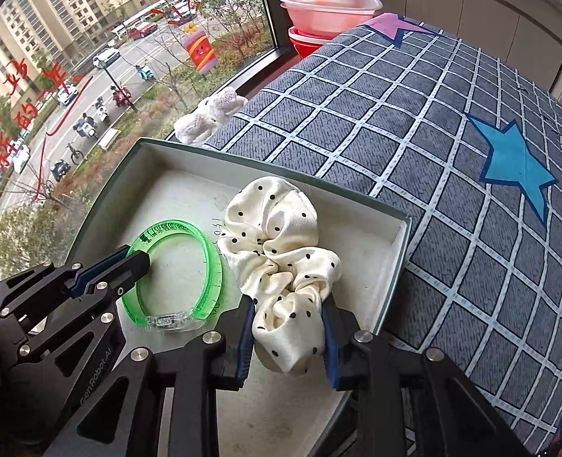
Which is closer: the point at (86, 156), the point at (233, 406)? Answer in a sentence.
The point at (233, 406) is closer to the camera.
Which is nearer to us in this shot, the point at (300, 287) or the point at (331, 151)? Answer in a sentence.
I'd say the point at (300, 287).
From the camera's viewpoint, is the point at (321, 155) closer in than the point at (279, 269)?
No
